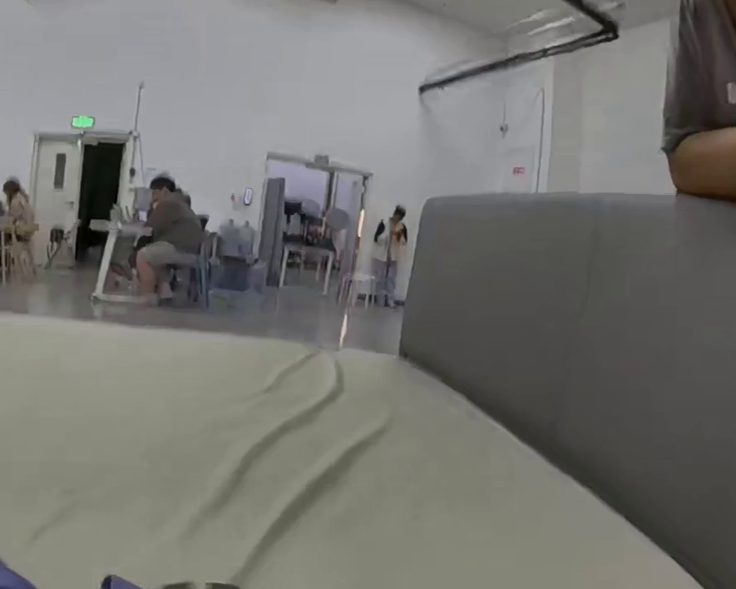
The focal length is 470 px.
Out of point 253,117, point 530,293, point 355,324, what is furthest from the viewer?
point 253,117

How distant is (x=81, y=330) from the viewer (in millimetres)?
1066

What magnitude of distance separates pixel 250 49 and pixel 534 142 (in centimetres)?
473.2

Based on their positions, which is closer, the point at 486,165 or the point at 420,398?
the point at 420,398

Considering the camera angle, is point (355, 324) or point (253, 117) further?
point (253, 117)

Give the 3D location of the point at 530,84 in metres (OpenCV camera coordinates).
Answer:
(3.038, -3.635, 7.784)

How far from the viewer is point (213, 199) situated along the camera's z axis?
6739 mm

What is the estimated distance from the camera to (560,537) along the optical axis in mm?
572

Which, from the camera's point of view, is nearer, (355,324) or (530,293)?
(530,293)

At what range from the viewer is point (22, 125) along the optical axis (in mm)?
5392

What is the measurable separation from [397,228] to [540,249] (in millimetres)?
6688

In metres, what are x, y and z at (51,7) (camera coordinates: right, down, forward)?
(-4.213, -4.714, 5.315)

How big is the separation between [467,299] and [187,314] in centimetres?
342.4

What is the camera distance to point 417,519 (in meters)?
0.544

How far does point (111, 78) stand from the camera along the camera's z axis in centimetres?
588.3

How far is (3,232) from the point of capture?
410.0 cm

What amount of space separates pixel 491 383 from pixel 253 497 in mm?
694

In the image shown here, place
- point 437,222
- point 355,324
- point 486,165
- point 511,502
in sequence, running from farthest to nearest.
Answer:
point 486,165 > point 355,324 > point 437,222 > point 511,502

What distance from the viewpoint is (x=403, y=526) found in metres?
0.522

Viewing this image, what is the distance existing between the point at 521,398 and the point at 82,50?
24.447 ft

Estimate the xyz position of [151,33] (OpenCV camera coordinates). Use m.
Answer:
(-2.836, -4.087, 6.023)

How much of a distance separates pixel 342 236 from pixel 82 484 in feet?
24.087

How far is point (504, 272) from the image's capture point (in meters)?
1.073
